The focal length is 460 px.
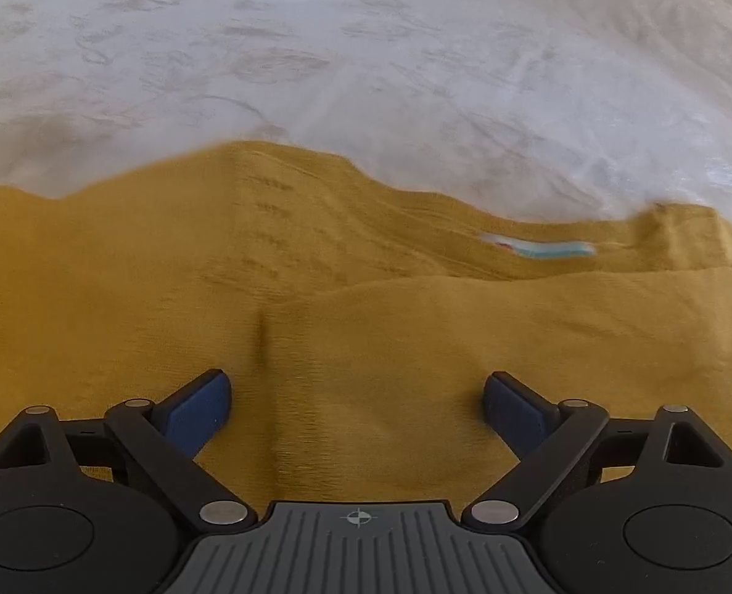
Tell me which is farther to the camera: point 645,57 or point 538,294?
point 645,57

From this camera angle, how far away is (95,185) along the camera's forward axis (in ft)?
0.551

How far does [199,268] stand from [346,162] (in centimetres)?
8.4

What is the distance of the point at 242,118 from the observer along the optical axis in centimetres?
21.2

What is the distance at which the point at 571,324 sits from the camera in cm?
15.9

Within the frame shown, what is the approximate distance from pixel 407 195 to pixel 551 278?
7.0 centimetres

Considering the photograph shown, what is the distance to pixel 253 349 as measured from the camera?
14.0cm

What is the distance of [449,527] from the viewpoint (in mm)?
60

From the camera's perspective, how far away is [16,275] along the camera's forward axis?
0.438 ft

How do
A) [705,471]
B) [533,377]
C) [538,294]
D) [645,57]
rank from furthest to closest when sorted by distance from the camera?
[645,57], [538,294], [533,377], [705,471]

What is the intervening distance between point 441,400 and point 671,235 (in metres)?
0.170

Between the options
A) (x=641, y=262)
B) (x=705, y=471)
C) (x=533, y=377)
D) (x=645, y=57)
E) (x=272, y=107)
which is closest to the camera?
(x=705, y=471)

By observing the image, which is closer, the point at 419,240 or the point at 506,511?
the point at 506,511

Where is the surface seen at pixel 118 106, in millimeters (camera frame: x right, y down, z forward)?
(-135, -102, 208)

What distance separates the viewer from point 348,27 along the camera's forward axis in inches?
12.35

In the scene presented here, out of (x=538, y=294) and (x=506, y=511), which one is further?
(x=538, y=294)

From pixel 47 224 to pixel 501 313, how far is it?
179 millimetres

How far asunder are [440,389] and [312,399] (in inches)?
1.51

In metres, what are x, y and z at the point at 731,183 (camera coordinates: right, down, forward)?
(0.299, -0.087, 0.278)

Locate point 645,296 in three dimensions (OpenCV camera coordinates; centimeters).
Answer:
(12.3, 0.1, 17.5)

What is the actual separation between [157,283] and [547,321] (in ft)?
0.457

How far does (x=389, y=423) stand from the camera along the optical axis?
0.128m

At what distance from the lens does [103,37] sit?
0.884 ft
